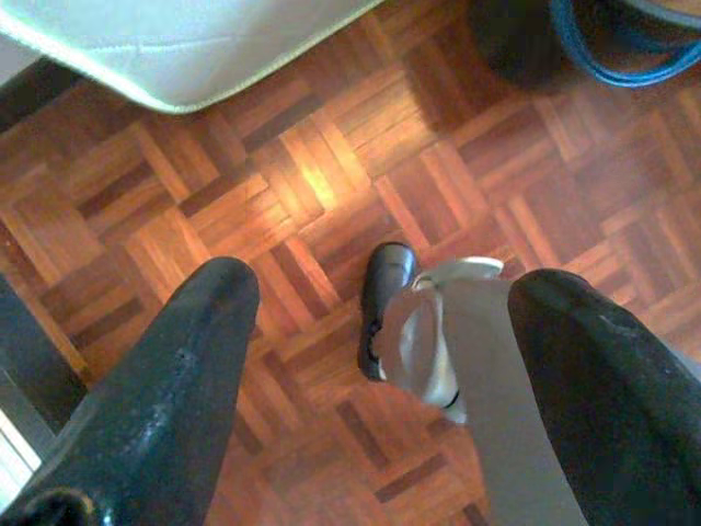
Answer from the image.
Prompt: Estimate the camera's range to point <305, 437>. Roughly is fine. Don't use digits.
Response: Sixty-seven centimetres.

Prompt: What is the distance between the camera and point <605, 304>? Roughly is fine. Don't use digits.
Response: Eight centimetres.

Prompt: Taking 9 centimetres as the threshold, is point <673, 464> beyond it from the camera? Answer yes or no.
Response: No.

